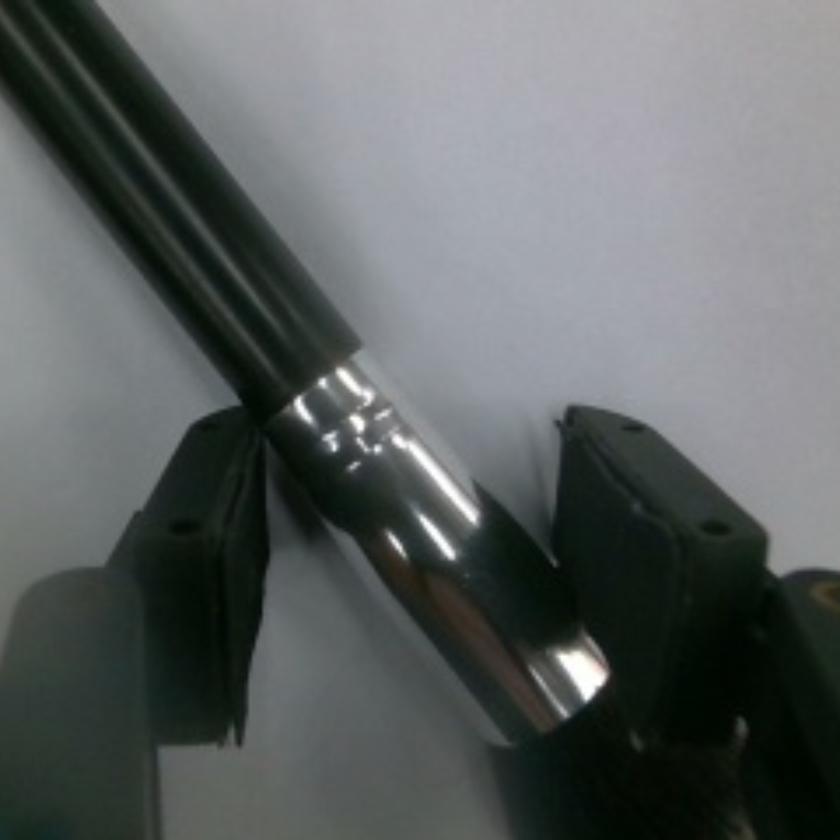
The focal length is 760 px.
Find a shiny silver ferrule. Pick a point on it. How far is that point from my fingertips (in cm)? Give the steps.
Where the fingertips would meet: pixel (405, 463), depth ≈ 11.2 cm
Shiny silver ferrule: pixel (456, 561), depth ≈ 9.3 cm
Forward = object depth − fingertip depth = 9.3 − 11.2 = -1.9 cm
Right of the fingertips ≈ 0.5 cm
Down from the fingertips ≈ 1.1 cm
Total distance = √(forward² + right² + down²) = √((-1.9)² + 0.5² + 1.1²) = 2.3 cm
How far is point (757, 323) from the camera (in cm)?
10.5
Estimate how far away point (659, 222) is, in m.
0.104
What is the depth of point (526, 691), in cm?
9.4
